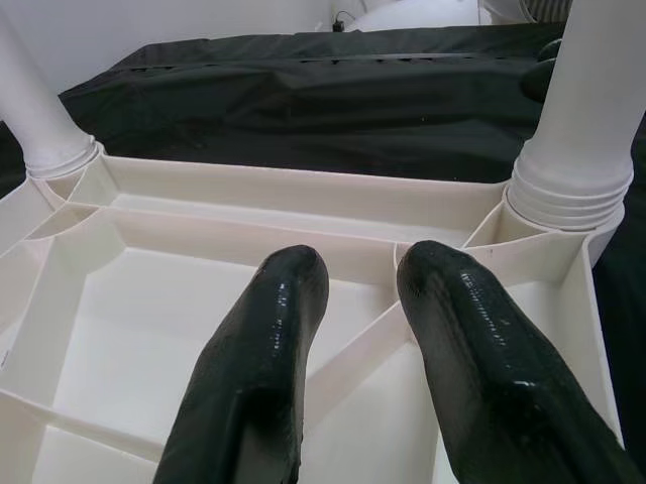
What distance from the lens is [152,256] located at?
0.789 feet

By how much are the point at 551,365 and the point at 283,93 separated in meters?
0.352

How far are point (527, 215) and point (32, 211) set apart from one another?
304 mm

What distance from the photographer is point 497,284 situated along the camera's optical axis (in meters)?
0.072

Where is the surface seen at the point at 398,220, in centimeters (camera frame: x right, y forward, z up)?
(4.2, 23.2, 1.4)

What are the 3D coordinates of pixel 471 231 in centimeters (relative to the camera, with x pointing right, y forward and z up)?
(8.0, 22.0, 0.7)

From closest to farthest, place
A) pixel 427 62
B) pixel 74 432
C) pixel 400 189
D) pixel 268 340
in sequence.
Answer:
pixel 268 340
pixel 74 432
pixel 400 189
pixel 427 62

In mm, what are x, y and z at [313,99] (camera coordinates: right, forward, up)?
(-9, 361, 128)

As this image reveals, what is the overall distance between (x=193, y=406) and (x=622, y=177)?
203mm

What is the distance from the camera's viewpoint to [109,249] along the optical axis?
0.243 metres

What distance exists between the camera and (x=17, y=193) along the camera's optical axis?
27.6 cm

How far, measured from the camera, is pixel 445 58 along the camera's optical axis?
38.0 centimetres

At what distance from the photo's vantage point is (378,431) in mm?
148

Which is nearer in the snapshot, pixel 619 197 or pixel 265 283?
pixel 265 283

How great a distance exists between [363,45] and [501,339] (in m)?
0.444

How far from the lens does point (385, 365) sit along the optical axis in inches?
6.40

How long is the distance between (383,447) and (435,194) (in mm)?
127

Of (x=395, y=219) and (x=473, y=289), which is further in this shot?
(x=395, y=219)

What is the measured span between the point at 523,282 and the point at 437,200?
0.059m

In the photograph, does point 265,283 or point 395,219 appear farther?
point 395,219

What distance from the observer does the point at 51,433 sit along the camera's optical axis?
6.57 inches

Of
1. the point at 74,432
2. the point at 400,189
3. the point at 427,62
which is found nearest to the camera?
the point at 74,432

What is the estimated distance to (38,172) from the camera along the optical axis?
0.913ft
